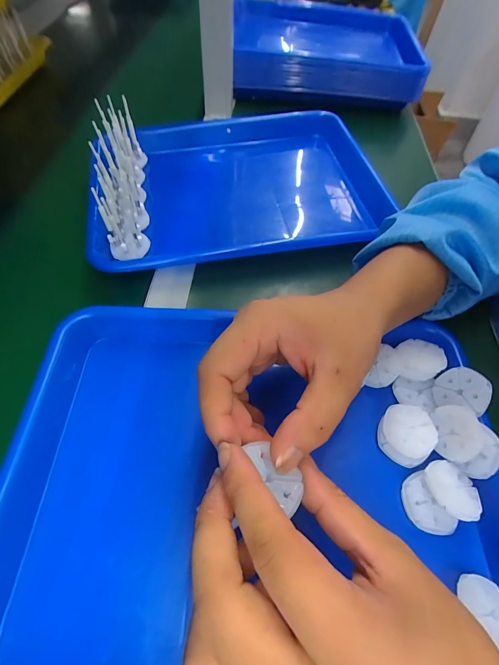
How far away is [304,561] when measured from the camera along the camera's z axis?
115 mm

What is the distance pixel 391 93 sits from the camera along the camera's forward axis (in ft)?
1.657

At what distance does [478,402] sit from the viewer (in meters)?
0.235

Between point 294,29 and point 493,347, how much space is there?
63.2 centimetres

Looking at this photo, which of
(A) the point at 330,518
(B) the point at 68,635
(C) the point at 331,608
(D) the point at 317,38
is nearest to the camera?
(C) the point at 331,608

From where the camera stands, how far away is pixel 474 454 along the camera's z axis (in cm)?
22.1

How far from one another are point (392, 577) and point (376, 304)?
147 millimetres

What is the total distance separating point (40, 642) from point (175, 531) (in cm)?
8.8

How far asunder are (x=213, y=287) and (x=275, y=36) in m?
0.544

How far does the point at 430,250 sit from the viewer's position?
0.800 ft

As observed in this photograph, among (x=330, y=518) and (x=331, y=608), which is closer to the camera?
(x=331, y=608)

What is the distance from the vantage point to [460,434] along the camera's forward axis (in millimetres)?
228

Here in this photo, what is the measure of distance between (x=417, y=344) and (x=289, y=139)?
0.349 meters

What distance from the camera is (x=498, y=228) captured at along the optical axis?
25.6 centimetres

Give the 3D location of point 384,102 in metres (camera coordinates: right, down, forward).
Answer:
(0.216, -0.367, 0.520)

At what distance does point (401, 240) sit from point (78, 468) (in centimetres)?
31.0

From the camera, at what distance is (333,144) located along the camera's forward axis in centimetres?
47.1

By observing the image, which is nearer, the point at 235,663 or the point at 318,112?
the point at 235,663

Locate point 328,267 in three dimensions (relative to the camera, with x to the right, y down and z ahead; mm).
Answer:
(86, -71, 355)

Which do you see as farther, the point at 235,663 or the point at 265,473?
the point at 265,473

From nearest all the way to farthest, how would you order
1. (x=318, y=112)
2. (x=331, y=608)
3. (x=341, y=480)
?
(x=331, y=608) < (x=341, y=480) < (x=318, y=112)

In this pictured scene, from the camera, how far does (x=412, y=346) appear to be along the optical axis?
0.897 feet

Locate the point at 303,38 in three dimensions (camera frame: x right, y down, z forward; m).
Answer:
(0.094, -0.517, 0.572)
